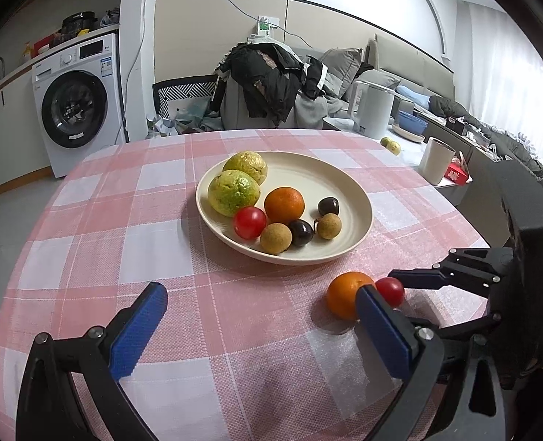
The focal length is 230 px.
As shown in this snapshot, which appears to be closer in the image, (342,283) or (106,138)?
(342,283)

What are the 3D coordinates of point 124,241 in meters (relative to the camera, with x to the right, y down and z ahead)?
(-0.152, 0.022, 0.199)

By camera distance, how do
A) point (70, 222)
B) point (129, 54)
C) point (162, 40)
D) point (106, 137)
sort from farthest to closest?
point (162, 40), point (106, 137), point (129, 54), point (70, 222)

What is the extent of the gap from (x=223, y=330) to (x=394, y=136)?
1.124 m

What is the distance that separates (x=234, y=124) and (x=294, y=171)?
96.5 cm

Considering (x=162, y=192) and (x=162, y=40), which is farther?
(x=162, y=40)

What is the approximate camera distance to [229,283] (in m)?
0.183

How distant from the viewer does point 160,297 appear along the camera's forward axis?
0.326ft

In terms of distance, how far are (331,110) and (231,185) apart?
3.993ft

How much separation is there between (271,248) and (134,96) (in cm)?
131.3

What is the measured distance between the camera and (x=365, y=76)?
52.68 inches

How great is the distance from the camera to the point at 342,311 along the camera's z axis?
0.153 m

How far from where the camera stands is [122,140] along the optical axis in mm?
1061

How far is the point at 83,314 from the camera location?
13.1cm

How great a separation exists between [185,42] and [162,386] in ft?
6.259

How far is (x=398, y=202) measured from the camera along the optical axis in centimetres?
30.8

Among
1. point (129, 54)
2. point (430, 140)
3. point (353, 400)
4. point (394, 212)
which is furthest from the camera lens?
point (129, 54)

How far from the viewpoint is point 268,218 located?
0.778ft

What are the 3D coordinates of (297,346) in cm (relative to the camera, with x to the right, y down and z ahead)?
(2.0, 9.3, 14.7)

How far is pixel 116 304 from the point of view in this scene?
0.147 meters

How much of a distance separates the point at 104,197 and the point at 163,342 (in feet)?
0.743

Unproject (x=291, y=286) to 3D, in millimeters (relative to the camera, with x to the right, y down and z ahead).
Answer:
(17, 56, 188)

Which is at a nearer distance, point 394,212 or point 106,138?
point 394,212
